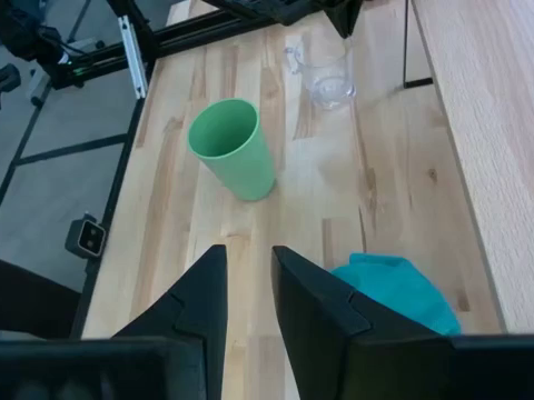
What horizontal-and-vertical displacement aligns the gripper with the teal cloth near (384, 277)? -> right by 13.6 cm, down by 12.6 cm
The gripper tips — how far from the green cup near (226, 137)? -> 36.4 cm
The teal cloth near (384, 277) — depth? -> 32.6 cm
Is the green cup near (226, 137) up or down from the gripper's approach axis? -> down
